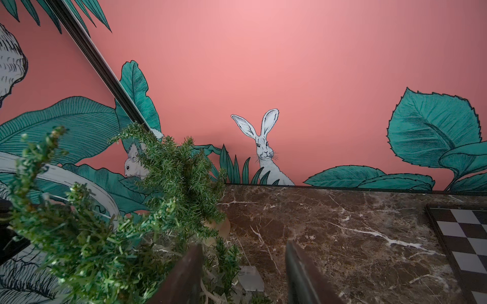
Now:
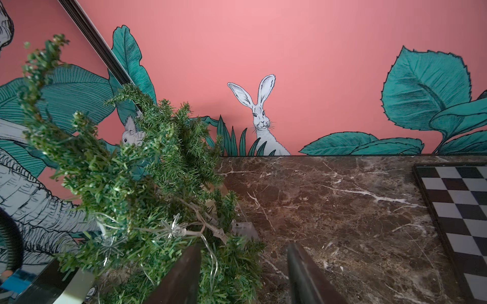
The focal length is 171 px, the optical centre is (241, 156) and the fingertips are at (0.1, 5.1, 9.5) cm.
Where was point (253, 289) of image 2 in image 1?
out of view
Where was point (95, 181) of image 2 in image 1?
[86, 267]
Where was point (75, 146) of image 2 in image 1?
[69, 228]
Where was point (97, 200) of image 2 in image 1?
[87, 288]
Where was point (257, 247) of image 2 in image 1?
[262, 302]
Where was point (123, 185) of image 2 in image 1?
[117, 273]
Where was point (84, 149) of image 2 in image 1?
[77, 230]
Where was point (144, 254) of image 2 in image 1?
out of view
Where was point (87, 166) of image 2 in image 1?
[79, 252]
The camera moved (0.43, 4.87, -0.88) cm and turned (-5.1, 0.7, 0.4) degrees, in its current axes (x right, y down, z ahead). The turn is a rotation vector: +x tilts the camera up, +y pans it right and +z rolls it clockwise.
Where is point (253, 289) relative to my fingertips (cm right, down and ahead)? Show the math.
In image 1: out of view, so can't triangulate
Depth by eye ≈ 21.5 cm
Right of the camera ≈ 1.6 cm
Down from the camera ≈ 15.7 cm
Offset = (right, down, depth) - fingertips = (1.6, 15.7, 21.5) - (0.1, 5.1, 9.5) = (1.5, 10.6, 12.0) cm
Would closing now pinch that exact spot? no
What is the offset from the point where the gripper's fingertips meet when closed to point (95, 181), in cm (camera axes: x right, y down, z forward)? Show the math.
In image 1: (86, 267)
Lens distortion: small
With the camera's turn undone = (86, 267) rotated by (5.1, -0.7, -0.4) degrees = (91, 249)
Disparity in y = 249 - 181 = 68 px
Pixels from centre = 249 - 156 = 93 px
Depth = (focal length * move down - pixels from centre * move ahead) / disparity = (171 * 4.87 - 93 * (-0.88)) / 68 = (832.77 - (-81.84)) / 68 = 914.61 / 68 = 13.5 cm
Right of the camera ≈ -11.6 cm
Down from the camera ≈ 1.8 cm
Offset = (right, down, depth) - fingertips = (-11.6, 1.8, 13.5) - (0.1, 5.1, 9.5) = (-11.7, -3.3, 4.0) cm
Would closing now pinch that exact spot? no
